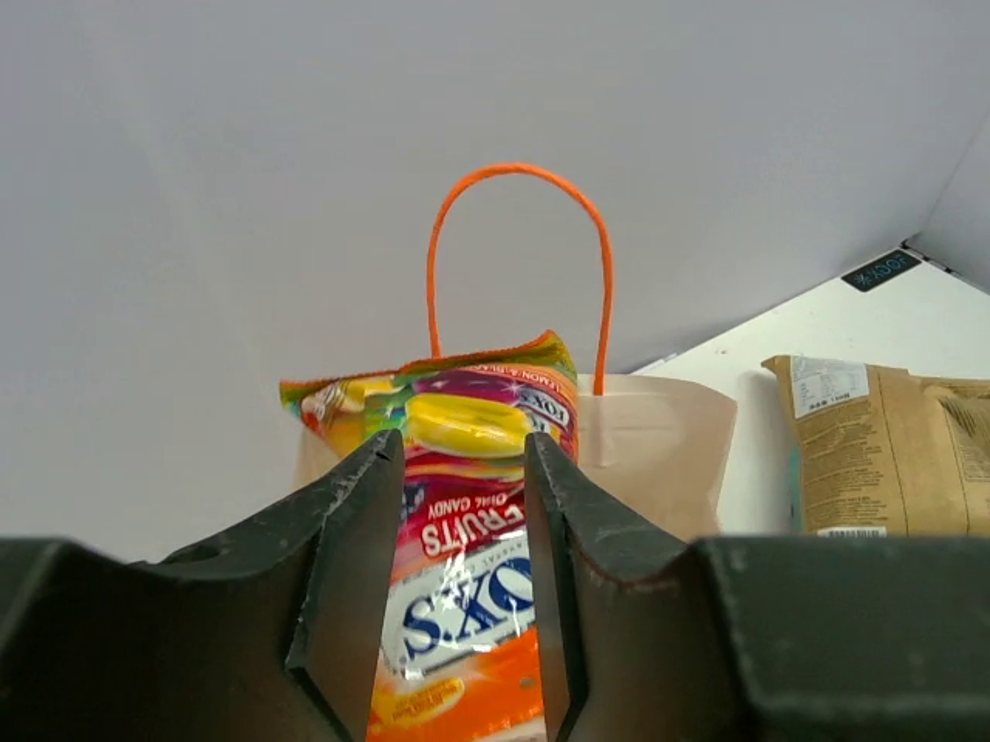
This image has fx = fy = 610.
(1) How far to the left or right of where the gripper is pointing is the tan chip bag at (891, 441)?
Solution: Roughly 11.9 inches right for the tan chip bag at (891, 441).
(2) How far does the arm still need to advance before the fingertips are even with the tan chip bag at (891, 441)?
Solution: Roughly 6.4 inches ahead of the tips.
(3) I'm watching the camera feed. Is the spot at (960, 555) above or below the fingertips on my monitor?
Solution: In the photo, the spot at (960, 555) is below the fingertips.
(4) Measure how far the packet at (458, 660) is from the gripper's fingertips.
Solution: My estimate: 4.0 inches.
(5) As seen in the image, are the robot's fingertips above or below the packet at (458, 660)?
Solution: In the image, the robot's fingertips are above the packet at (458, 660).
